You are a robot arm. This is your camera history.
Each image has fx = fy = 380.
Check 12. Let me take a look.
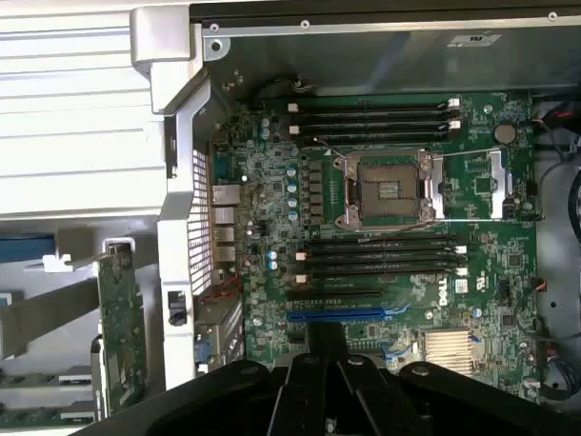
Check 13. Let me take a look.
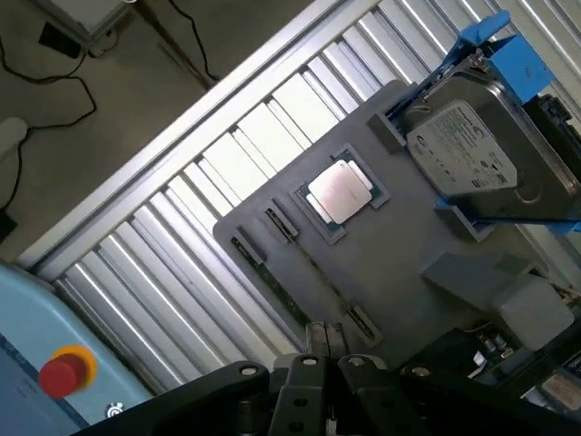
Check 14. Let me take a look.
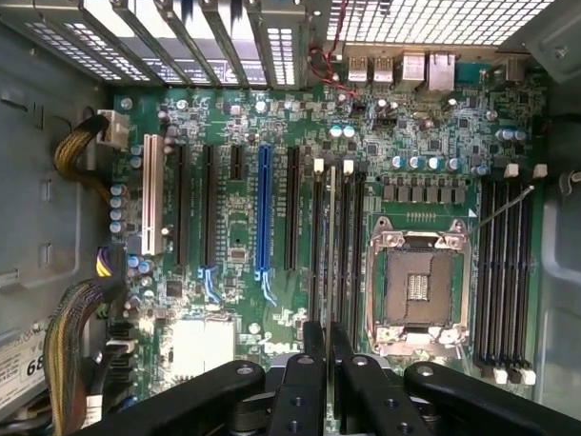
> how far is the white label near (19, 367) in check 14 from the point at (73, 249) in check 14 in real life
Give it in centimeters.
7.6 centimetres
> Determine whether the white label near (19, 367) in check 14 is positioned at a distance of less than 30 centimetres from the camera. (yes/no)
Yes
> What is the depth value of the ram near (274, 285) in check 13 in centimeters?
31.3 centimetres
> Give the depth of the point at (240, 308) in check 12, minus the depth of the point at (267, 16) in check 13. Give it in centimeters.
-77.4 centimetres
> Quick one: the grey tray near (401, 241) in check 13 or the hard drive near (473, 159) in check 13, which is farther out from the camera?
The grey tray
